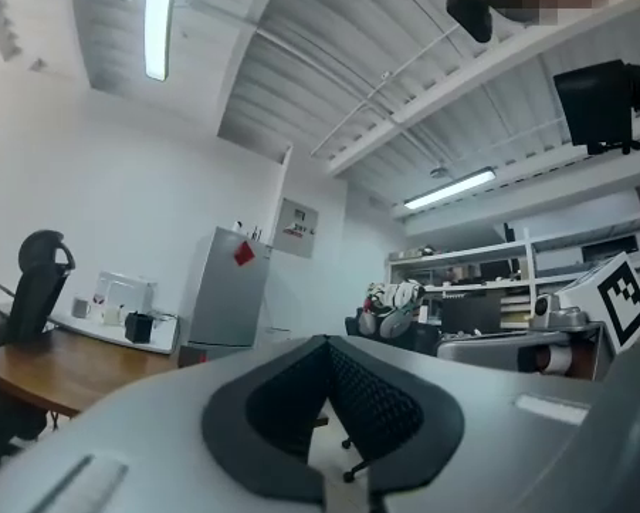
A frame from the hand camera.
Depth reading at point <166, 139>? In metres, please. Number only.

1.78

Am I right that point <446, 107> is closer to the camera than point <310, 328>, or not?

Yes

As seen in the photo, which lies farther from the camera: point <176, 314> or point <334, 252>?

point <334, 252>

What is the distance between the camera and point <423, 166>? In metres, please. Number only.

2.53

